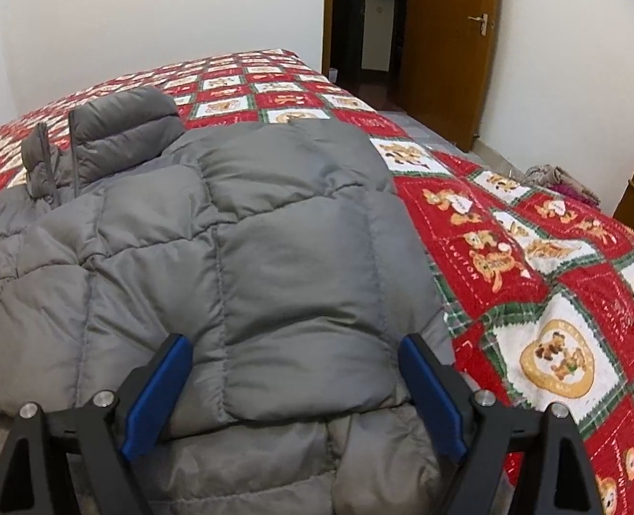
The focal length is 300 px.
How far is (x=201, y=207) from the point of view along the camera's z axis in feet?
0.495

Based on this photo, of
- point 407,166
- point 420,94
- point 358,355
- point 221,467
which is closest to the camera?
point 221,467

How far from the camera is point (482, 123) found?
165.5 centimetres

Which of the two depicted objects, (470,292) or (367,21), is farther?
(367,21)

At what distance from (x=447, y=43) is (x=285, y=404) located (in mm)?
2367

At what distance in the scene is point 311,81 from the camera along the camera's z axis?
0.515m

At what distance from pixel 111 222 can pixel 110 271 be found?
33 mm

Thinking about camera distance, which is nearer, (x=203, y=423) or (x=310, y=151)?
(x=203, y=423)

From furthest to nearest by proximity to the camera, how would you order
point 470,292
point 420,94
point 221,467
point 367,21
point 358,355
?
point 367,21 → point 420,94 → point 470,292 → point 358,355 → point 221,467

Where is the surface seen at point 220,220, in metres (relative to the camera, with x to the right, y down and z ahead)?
(-0.050, -0.019, 0.147)

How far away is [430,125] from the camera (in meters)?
2.099

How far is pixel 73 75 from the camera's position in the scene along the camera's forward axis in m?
1.233

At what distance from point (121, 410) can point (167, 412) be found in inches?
0.77

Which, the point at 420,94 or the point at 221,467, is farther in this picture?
the point at 420,94

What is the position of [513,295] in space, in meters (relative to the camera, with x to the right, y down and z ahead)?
(0.119, 0.022, 0.149)

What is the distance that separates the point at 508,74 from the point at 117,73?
8.339ft

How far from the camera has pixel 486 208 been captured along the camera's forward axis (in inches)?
9.11

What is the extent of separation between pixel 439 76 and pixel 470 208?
220.7 centimetres

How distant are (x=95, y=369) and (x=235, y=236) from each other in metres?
0.091

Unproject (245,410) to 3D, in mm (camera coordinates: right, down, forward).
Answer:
(-23, 50, 86)

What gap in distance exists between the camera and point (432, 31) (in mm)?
1633

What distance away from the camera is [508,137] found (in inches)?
58.19

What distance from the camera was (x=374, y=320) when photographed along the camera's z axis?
0.351 feet
